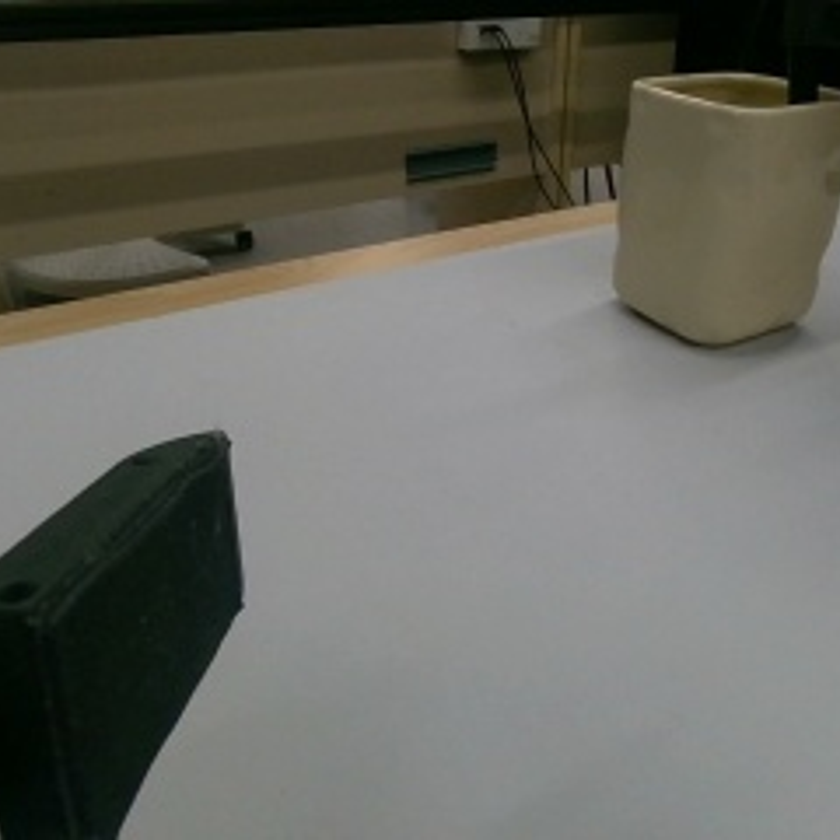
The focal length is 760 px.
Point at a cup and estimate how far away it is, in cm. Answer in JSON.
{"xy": [733, 155], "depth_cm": 30.3}
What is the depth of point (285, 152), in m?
1.40
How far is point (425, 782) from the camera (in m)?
0.17
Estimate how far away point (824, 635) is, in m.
0.21
